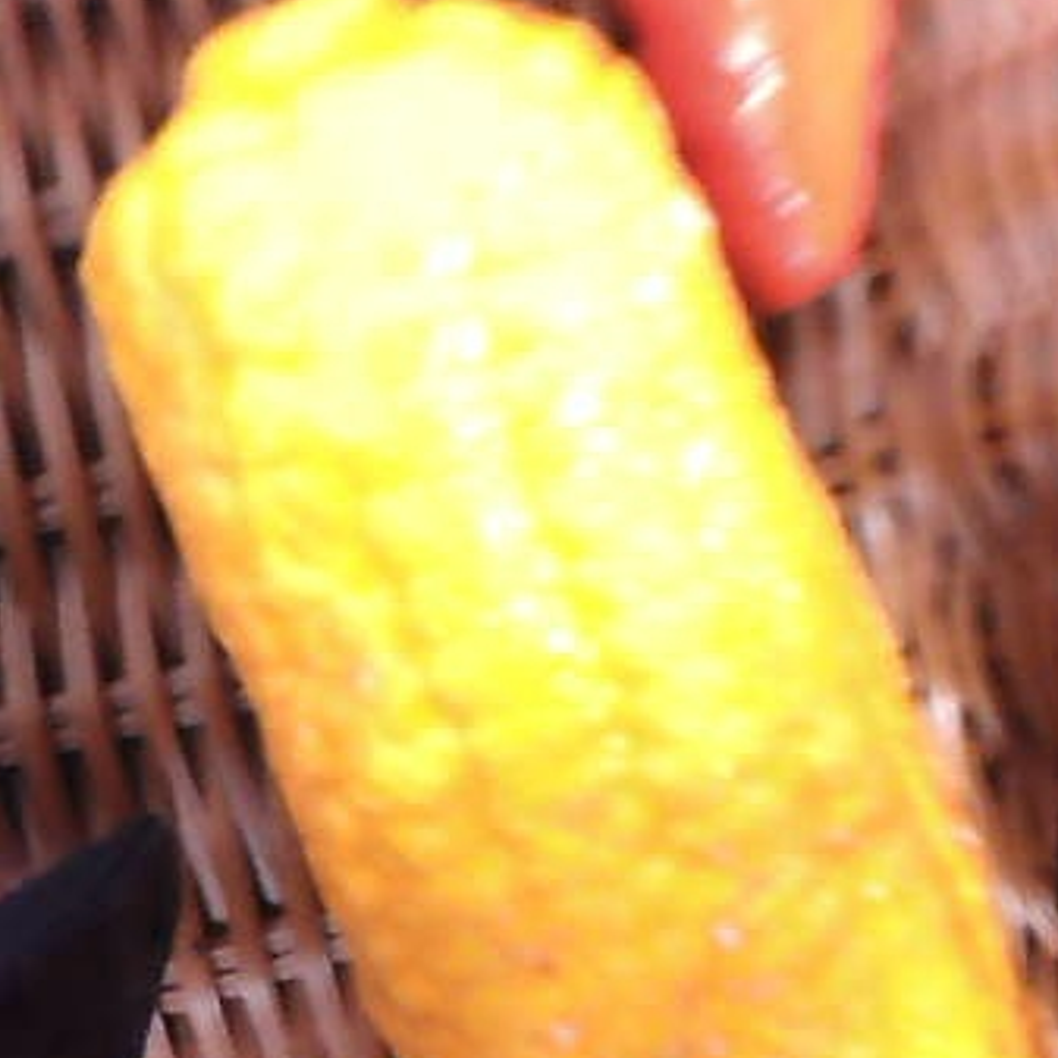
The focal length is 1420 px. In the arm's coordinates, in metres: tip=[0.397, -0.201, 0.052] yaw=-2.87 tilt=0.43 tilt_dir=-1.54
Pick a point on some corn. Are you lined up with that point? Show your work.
Corn: at (566, 695)
Where the gripper would land: (634, 846)
Error right in the image ≈ -0.008 m
Error up in the image ≈ 0.016 m
Image right, in the arm's axes = (cos(yaw), sin(yaw)) = (cos(-2.87), sin(-2.87)) = (-0.963, -0.268)
Image up, in the arm's axes = (-sin(yaw), cos(yaw)) = (0.268, -0.963)
Move = error right * image right + error up * image up = -0.008 * (-0.963, -0.268) + 0.016 * (0.268, -0.963) = (0.012, -0.013) m
New position = tip + move = (0.397, -0.201) + (0.012, -0.013) = (0.409, -0.214) m
Distance to move = sqrt(0.012^2 + (-0.013)^2) = 0.018 m
Lined up (within 0.02 m)? 0.018 < 0.02, so yes
